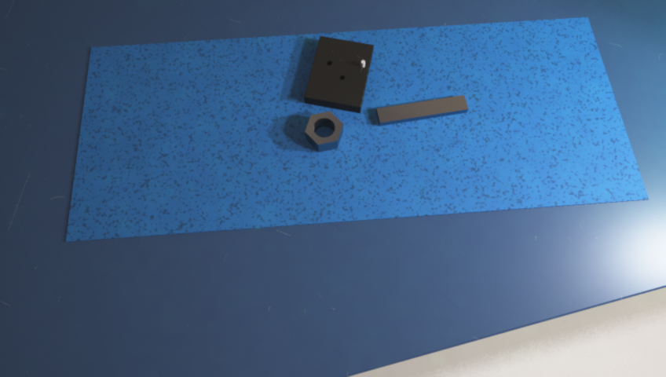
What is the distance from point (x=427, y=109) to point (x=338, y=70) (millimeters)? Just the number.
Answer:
116
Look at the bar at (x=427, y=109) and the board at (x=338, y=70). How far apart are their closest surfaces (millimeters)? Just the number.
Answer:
18
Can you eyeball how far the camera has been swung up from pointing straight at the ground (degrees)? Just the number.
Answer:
21
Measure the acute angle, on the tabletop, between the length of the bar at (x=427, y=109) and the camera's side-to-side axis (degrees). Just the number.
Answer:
10
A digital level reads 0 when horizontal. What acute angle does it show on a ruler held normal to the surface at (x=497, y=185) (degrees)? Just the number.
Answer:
90
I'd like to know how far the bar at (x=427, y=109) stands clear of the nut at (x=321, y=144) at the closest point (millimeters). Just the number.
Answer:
43
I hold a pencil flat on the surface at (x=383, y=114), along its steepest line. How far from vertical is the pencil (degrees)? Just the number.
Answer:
90
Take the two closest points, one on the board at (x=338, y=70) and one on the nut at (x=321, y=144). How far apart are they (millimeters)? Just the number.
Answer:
16
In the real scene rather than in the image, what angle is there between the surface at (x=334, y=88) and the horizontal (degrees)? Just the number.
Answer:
0
